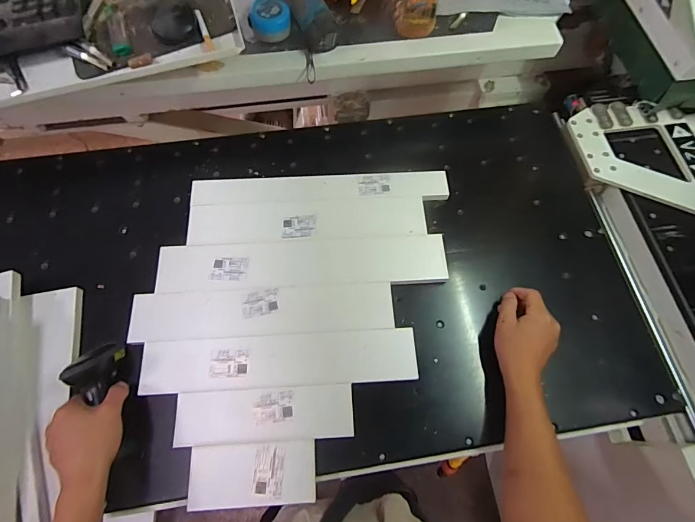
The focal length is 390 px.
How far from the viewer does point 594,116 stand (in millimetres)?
766

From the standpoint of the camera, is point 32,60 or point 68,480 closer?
point 68,480

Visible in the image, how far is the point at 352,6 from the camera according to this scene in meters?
0.65

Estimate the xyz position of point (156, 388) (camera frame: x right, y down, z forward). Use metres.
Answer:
(-0.275, 0.182, 0.556)

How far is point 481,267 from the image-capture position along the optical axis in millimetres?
663

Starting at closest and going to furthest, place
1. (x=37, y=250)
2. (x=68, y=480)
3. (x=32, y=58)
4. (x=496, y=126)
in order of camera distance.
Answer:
(x=68, y=480) → (x=32, y=58) → (x=37, y=250) → (x=496, y=126)

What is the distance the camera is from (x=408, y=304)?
0.62m

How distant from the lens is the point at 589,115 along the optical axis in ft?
2.52

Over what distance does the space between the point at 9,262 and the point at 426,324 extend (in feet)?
2.28

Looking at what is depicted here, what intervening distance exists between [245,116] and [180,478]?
4.777 ft

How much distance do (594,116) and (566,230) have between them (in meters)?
0.27

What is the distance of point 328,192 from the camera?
68.5cm

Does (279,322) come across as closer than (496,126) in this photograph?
Yes

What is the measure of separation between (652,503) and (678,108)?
28.77 inches

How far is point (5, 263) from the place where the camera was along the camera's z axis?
64.1cm

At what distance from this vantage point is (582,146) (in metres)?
0.74

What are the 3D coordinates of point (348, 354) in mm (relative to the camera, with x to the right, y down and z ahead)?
(2, 139, 578)

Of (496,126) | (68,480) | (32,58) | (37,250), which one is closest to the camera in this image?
(68,480)

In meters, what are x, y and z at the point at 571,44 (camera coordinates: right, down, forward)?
(0.596, -0.575, 1.031)

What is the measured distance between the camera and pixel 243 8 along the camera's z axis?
0.67 m

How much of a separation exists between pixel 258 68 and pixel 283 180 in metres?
0.19

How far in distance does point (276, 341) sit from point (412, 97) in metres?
0.85

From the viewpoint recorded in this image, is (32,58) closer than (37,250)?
Yes
